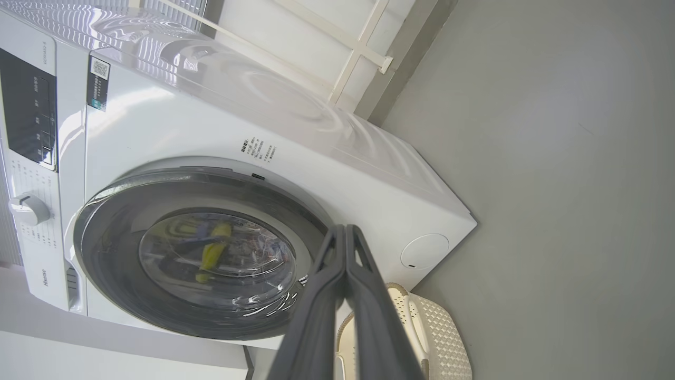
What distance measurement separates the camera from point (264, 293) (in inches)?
22.24

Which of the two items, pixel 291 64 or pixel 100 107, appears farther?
pixel 291 64

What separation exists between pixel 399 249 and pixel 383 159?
18.1 centimetres

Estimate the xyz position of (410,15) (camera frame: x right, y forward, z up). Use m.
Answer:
(0.293, 1.012, 0.698)

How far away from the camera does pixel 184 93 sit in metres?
0.317

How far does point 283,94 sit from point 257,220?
277mm

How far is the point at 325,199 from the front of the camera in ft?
1.375

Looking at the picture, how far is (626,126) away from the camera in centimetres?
34.6

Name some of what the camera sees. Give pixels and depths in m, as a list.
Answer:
- door [105, 264]: 0.393 m

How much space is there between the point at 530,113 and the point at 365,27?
2.361 ft

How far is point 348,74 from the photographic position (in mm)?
1039

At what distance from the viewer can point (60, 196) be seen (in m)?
0.375

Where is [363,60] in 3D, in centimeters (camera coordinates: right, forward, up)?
(10.7, 105.7, 53.5)

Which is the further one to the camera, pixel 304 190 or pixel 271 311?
pixel 271 311

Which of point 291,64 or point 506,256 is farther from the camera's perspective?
point 291,64

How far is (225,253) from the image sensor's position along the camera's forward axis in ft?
1.625

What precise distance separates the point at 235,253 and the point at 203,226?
98 millimetres

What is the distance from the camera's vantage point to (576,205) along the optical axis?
37.7 centimetres
